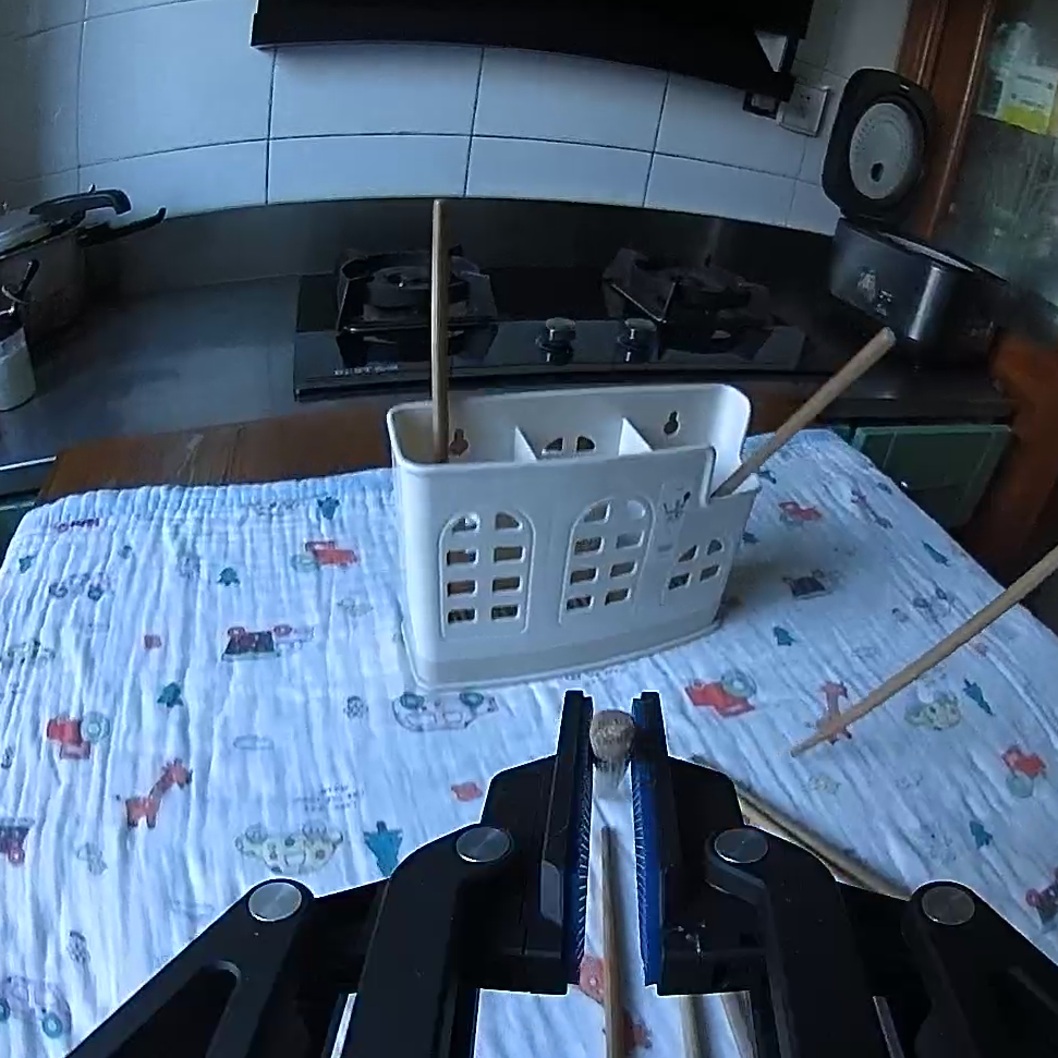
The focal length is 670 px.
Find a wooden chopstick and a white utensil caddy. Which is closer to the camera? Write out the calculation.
Wooden chopstick: at (882, 342), depth ≈ 27.5 cm
White utensil caddy: at (567, 539), depth ≈ 32.0 cm
Compare the depths: 27.5 < 32.0
Answer: wooden chopstick
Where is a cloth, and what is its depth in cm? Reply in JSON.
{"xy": [192, 712], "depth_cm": 30.7}
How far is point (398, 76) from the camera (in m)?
0.814
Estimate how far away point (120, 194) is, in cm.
59.3
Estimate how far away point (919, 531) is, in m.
0.572
